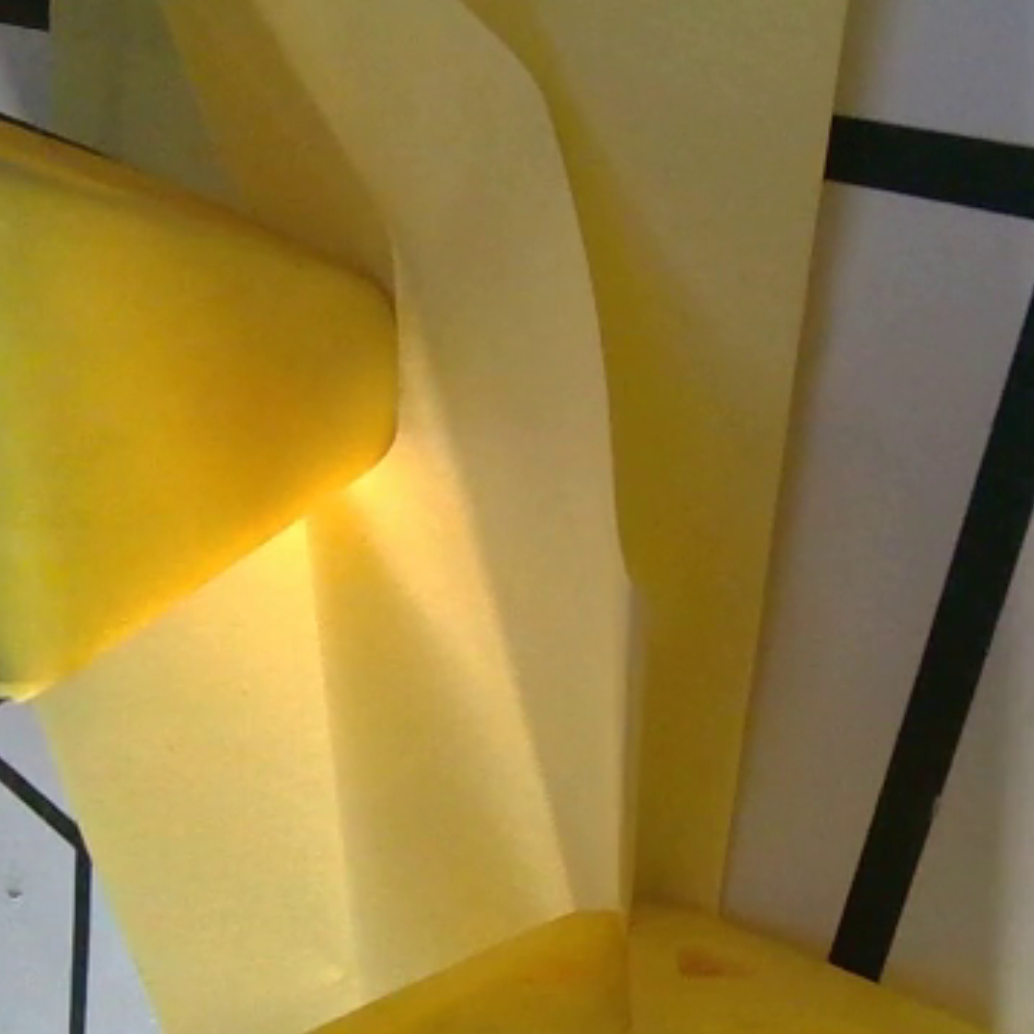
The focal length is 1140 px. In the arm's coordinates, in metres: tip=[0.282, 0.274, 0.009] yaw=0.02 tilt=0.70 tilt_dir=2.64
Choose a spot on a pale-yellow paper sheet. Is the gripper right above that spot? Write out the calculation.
Pale-yellow paper sheet: at (359, 761)
Going straight down, the gripper lands at: (639, 960)
Error right in the picture ~ -0.031 m
Error up in the picture ~ 0.013 m
Picture right, in the arm's axes = (cos(yaw), sin(yaw)) = (cos(0.02), sin(0.02)) = (1.000, 0.020)
Picture up, in the arm's axes = (-sin(yaw), cos(yaw)) = (-0.020, 1.000)
Move = error right * picture right + error up * picture up = -0.031 * (1.000, 0.020) + 0.013 * (-0.020, 1.000) = (-0.031, 0.012) m
New position = tip + move = (0.282, 0.274) + (-0.031, 0.012) = (0.251, 0.286) m
Distance to move = sqrt((-0.031)**2 + 0.012**2) = 0.033 m
Lined up (within 0.02 m)? 0.033 >= 0.02, so no
